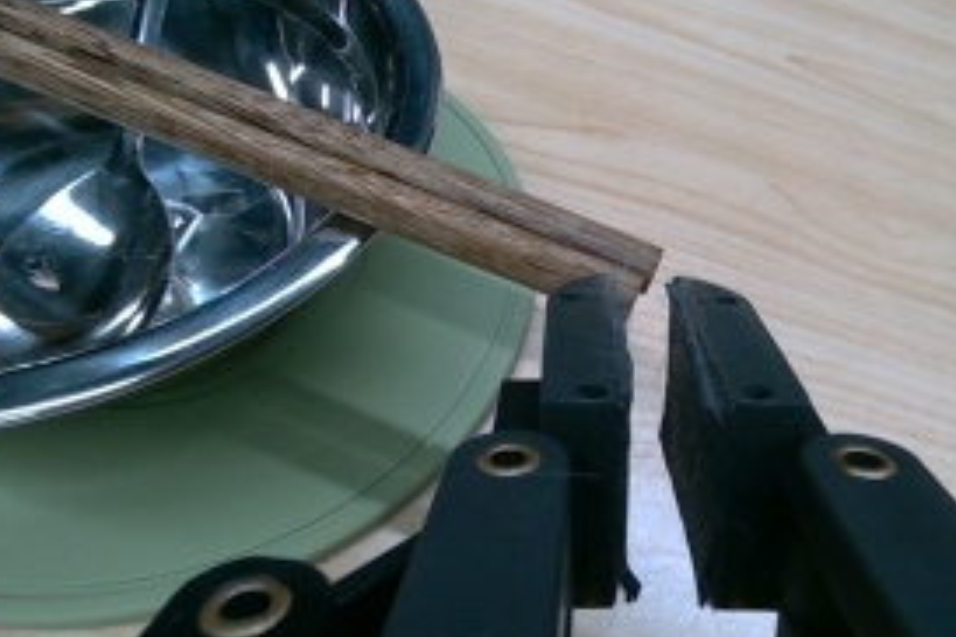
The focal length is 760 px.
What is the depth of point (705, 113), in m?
0.22
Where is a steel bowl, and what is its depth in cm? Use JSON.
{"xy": [295, 12], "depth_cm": 16.4}
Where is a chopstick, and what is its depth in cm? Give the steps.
Location: (393, 187)
Edge pixels: (224, 160), (252, 88)
Apparent size = √((252 - 224)² + (160 - 88)²) = 77 px
Actual size ≈ 1.0 cm
Distance from the camera = focal length × actual size / apparent size = 760 × 1.0 / 77 = 9.9 cm
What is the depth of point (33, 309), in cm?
13.6
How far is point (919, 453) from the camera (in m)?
0.17
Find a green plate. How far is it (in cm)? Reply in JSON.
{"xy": [43, 523], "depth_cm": 12.8}
